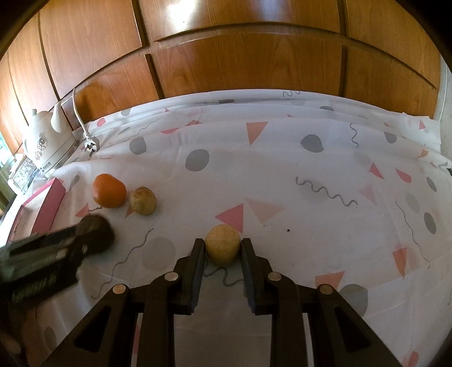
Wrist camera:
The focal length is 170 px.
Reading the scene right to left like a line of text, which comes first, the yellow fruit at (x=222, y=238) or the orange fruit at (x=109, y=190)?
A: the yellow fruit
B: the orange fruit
A
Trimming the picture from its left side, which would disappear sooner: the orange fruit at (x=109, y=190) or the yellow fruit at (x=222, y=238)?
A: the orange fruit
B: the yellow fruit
A
